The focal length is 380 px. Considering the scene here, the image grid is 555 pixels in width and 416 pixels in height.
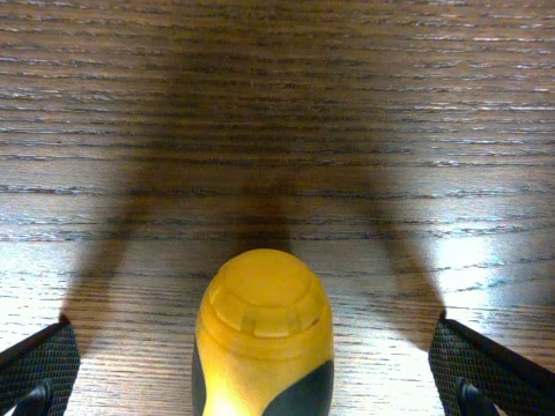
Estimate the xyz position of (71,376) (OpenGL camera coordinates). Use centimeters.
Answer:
(-5.1, -4.2, -9.0)

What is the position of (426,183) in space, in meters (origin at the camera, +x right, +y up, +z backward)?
(0.032, 0.005, -0.083)

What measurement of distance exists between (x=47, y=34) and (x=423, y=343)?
11.1cm

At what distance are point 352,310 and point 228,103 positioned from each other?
5.8 centimetres

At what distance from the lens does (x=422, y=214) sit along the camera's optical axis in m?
0.086

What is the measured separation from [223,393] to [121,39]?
67 millimetres

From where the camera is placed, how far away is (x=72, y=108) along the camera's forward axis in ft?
0.237

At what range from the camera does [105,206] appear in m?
0.081

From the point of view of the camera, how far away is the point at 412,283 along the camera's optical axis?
0.093 metres

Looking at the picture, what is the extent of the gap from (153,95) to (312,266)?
0.051 m

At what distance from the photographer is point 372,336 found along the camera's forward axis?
99 mm

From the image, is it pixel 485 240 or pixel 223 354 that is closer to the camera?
pixel 223 354

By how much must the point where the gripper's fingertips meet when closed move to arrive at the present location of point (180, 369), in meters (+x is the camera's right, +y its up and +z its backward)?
(-0.020, -0.010, -0.005)

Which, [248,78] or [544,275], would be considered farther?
[544,275]

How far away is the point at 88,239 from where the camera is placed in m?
0.084

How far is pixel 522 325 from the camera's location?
0.100 metres

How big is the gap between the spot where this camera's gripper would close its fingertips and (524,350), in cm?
7.3

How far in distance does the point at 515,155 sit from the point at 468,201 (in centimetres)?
1.3

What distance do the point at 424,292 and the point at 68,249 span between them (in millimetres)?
86

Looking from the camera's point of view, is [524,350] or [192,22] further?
[524,350]

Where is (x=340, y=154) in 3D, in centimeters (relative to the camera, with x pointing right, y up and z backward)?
(1.3, 1.1, -7.9)

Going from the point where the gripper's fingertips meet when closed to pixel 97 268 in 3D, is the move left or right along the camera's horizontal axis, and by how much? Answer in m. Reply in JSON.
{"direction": "left", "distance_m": 0.036}

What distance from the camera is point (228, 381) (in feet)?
0.209

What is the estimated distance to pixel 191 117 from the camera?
2.93 inches
